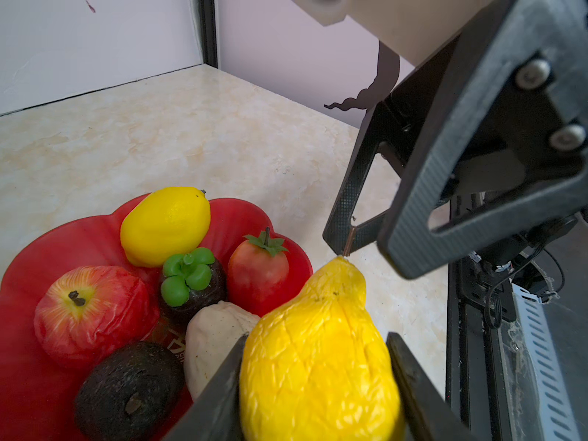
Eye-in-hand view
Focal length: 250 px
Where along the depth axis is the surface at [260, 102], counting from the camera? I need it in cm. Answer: 61.1 cm
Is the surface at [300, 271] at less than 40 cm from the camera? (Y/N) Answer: Y
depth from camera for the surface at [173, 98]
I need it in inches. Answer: 21.6 in
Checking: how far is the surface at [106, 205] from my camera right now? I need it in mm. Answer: 333 mm
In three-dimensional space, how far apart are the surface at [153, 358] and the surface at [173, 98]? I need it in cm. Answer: 52.8 cm
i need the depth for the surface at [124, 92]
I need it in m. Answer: 0.525 m
